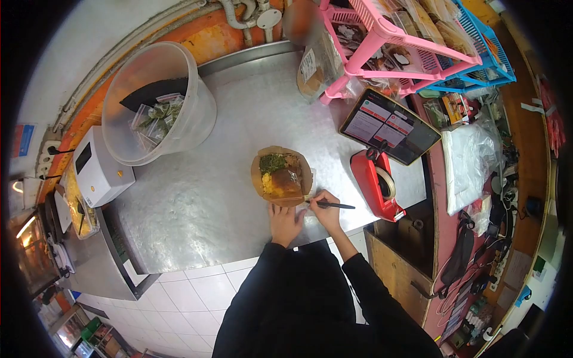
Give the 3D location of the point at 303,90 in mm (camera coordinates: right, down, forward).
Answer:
(34, -259, 436)

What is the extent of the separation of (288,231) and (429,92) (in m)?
0.645

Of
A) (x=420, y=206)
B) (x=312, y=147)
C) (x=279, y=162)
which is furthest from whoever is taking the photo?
(x=420, y=206)

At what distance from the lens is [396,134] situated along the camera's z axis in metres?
0.410

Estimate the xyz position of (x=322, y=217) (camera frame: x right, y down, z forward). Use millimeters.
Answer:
(81, 72, 446)

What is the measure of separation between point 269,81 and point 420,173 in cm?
55.4

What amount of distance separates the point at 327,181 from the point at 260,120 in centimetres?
24.3

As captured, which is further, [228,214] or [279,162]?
[228,214]

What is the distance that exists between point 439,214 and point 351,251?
40.6cm

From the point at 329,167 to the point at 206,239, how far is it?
0.413 m

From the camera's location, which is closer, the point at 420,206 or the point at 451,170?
the point at 451,170

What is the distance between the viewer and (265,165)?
436 mm

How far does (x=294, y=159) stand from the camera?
43.7 cm

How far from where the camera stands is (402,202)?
20.33 inches

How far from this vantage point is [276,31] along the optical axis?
1.231ft

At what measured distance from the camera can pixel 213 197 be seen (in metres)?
0.480

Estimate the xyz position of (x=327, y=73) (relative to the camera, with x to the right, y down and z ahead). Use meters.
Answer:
(0.069, -0.213, 0.288)

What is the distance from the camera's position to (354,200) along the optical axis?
50.4 cm

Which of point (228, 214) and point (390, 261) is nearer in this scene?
point (228, 214)

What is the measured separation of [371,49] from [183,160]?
1.700ft

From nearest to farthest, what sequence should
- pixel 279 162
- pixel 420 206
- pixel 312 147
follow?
pixel 279 162 → pixel 312 147 → pixel 420 206

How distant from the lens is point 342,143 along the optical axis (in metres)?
0.483

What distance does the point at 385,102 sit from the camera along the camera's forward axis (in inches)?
13.61
